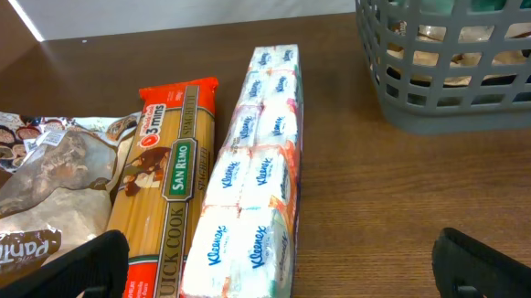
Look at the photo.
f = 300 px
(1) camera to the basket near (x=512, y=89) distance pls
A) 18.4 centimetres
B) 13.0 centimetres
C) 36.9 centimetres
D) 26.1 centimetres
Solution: D
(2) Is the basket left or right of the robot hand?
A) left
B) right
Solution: B
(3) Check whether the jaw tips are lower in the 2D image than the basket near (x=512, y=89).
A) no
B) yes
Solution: B
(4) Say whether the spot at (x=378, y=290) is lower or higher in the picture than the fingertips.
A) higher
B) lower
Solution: B
